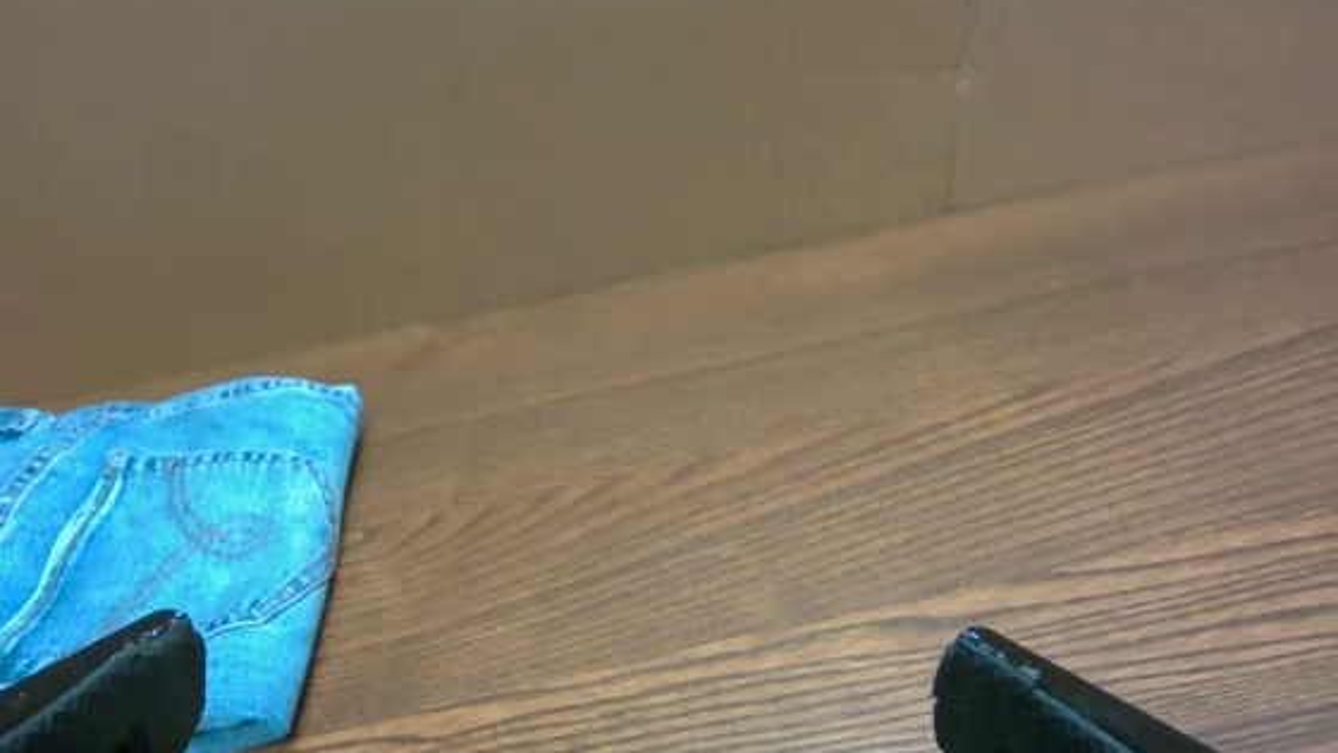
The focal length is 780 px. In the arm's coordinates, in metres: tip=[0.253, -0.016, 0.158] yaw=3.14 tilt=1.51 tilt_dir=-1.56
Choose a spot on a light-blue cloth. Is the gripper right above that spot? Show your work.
Light-blue cloth: pixel (51, 524)
Going straight down, the gripper lands: below the image
Offset right in the image ≈ -0.272 m
Offset up in the image ≈ 0.220 m
Image right, in the arm's axes = (cos(yaw), sin(yaw)) = (cos(3.14), sin(3.14)) = (-1.000, 0.002)
Image up, in the arm's axes = (-sin(yaw), cos(yaw)) = (-0.002, -1.000)
Move = offset right · image right + offset up · image up = -0.272 · (-1.000, 0.002) + 0.220 · (-0.002, -1.000) = (0.272, -0.221) m
Target = tip + move = (0.253, -0.016) + (0.272, -0.221) = (0.525, -0.237) m
Distance to move = √(0.272² + (-0.221)²) = 0.350 m
Lined up (within 0.02 m)? 0.350 ≥ 0.02, so no
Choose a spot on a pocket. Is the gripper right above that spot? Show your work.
Pocket: pixel (199, 536)
Going straight down, the gripper lands: below the image
Offset right in the image ≈ -0.195 m
Offset up in the image ≈ 0.209 m
Image right, in the arm's axes = (cos(yaw), sin(yaw)) = (cos(3.14), sin(3.14)) = (-1.000, 0.002)
Image up, in the arm's axes = (-sin(yaw), cos(yaw)) = (-0.002, -1.000)
Move = offset right · image right + offset up · image up = -0.195 · (-1.000, 0.002) + 0.209 · (-0.002, -1.000) = (0.195, -0.209) m
Target = tip + move = (0.253, -0.016) + (0.195, -0.209) = (0.448, -0.225) m
Distance to move = √(0.195² + (-0.209)²) = 0.286 m
Lined up (within 0.02 m)? 0.286 ≥ 0.02, so no
